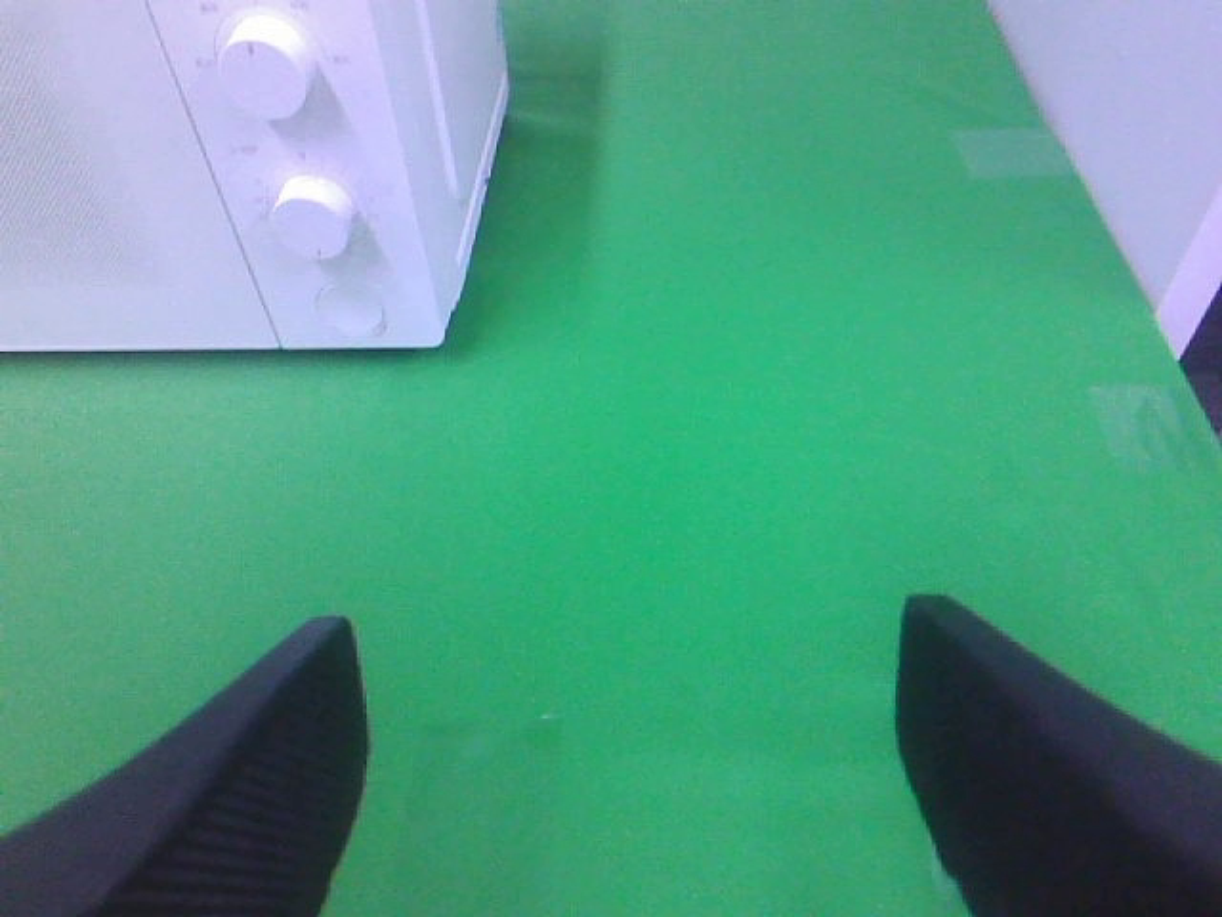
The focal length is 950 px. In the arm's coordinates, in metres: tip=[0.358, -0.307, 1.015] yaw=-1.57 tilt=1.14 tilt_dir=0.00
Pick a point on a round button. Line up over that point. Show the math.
Round button: at (350, 306)
Where the gripper would land: below the picture
Error right in the picture ≈ -0.129 m
Error up in the picture ≈ 0.339 m
Picture right, in the arm's axes = (cos(yaw), sin(yaw)) = (cos(-1.57), sin(-1.57)) = (0.001, -1.000)
Picture up, in the arm's axes = (-sin(yaw), cos(yaw)) = (1.000, 0.001)
Move = error right * picture right + error up * picture up = -0.129 * (0.001, -1.000) + 0.339 * (1.000, 0.001) = (0.339, 0.129) m
Target = tip + move = (0.358, -0.307) + (0.339, 0.129) = (0.697, -0.178) m
Length of the move = sqrt(0.339^2 + 0.129^2) = 0.363 m
Lined up before the move (within 0.02 m)? 0.363 >= 0.02, so no
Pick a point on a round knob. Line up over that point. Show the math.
Round knob: at (264, 58)
Where the gripper would land: below the picture
Error right in the picture ≈ -0.137 m
Error up in the picture ≈ 0.321 m
Picture right, in the arm's axes = (cos(yaw), sin(yaw)) = (cos(-1.57), sin(-1.57)) = (0.001, -1.000)
Picture up, in the arm's axes = (-sin(yaw), cos(yaw)) = (1.000, 0.001)
Move = error right * picture right + error up * picture up = -0.137 * (0.001, -1.000) + 0.321 * (1.000, 0.001) = (0.321, 0.137) m
Target = tip + move = (0.358, -0.307) + (0.321, 0.137) = (0.679, -0.170) m
Length of the move = sqrt(0.321^2 + 0.137^2) = 0.349 m
Lined up before the move (within 0.02 m)? 0.349 >= 0.02, so no
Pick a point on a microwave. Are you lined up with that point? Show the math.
Microwave: at (235, 176)
Where the gripper would land: below the picture
Error right in the picture ≈ -0.170 m
Error up in the picture ≈ 0.339 m
Picture right, in the arm's axes = (cos(yaw), sin(yaw)) = (cos(-1.57), sin(-1.57)) = (0.001, -1.000)
Picture up, in the arm's axes = (-sin(yaw), cos(yaw)) = (1.000, 0.001)
Move = error right * picture right + error up * picture up = -0.170 * (0.001, -1.000) + 0.339 * (1.000, 0.001) = (0.339, 0.170) m
Target = tip + move = (0.358, -0.307) + (0.339, 0.170) = (0.697, -0.137) m
Length of the move = sqrt(0.339^2 + 0.170^2) = 0.379 m
Lined up (within 0.02 m)? 0.379 >= 0.02, so no
